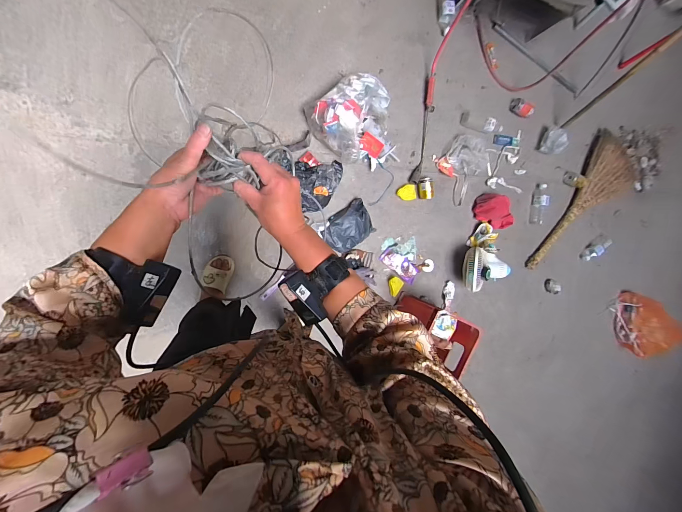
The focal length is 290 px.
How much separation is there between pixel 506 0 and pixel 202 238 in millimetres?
1516

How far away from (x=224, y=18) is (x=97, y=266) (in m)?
1.084

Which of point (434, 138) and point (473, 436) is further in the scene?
point (434, 138)

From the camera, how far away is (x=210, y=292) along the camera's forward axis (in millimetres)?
1076

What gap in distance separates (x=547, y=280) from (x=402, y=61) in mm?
1361

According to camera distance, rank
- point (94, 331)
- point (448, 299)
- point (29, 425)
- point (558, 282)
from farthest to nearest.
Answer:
point (558, 282)
point (448, 299)
point (94, 331)
point (29, 425)

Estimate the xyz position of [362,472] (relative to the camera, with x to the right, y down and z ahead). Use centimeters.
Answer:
(1.4, 13.8, 18.4)

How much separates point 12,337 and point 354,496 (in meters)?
0.311

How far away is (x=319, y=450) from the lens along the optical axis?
184 millimetres

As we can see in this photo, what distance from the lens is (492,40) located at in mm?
1229

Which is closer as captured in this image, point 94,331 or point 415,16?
point 94,331

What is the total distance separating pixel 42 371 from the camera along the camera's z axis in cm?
20.8

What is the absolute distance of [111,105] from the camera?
954 mm

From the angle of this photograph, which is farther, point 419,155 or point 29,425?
point 419,155

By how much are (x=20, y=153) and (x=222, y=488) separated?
4.210 ft

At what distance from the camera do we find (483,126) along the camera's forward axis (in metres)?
1.274

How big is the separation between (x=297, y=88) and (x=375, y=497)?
1225mm

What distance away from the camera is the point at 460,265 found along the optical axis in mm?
1443

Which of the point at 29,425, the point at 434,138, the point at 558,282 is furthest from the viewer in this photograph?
the point at 558,282

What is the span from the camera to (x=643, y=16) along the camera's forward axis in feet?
4.633

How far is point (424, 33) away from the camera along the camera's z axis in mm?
1155

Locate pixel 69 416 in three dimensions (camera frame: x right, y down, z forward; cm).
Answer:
(-14.7, 8.7, 15.6)

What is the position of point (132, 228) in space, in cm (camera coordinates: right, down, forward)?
(-23.3, -3.0, 32.2)
